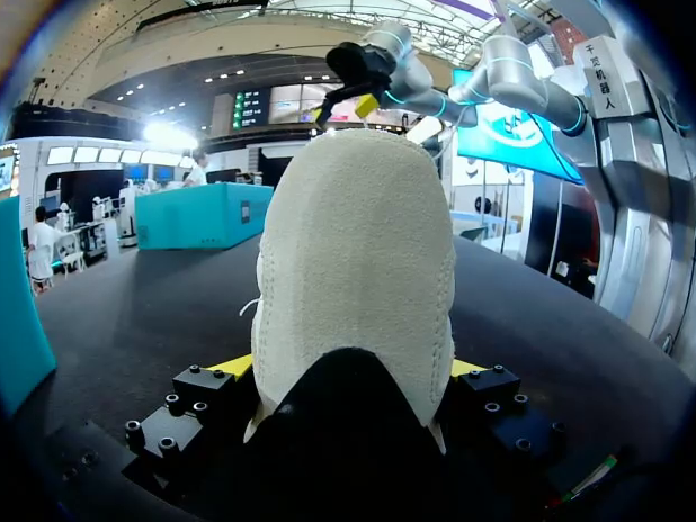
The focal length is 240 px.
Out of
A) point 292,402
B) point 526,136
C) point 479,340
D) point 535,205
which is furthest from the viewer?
point 535,205

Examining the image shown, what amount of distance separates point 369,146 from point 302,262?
4.4 cm

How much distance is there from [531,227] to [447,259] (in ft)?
6.774

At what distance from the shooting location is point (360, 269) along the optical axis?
7.1 centimetres

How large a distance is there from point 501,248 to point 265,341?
80.96 inches

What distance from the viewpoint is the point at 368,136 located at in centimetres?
7.4

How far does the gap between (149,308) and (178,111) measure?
6.869 m

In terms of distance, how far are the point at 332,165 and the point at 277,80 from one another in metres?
6.423

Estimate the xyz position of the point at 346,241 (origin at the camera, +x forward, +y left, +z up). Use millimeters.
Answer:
(71, 1, 6)

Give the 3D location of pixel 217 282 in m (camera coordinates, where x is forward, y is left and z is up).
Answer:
(0.277, 0.169, -0.028)

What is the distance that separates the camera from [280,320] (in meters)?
0.074

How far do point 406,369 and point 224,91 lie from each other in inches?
268.55

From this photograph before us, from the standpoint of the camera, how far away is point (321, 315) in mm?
70

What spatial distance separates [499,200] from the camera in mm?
3074

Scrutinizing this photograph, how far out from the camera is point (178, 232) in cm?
43.6

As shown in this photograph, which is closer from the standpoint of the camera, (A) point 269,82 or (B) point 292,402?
(B) point 292,402

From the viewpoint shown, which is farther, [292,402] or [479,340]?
[479,340]

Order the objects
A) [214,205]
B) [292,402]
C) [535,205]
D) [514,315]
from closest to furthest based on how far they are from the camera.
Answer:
[292,402], [514,315], [214,205], [535,205]

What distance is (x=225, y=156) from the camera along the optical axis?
5043 mm

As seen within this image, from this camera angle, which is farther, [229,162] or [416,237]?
[229,162]

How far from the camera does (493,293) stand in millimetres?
272

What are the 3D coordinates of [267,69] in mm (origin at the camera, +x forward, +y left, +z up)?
(3951, 1858, 4470)

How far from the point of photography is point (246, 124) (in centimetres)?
478.4
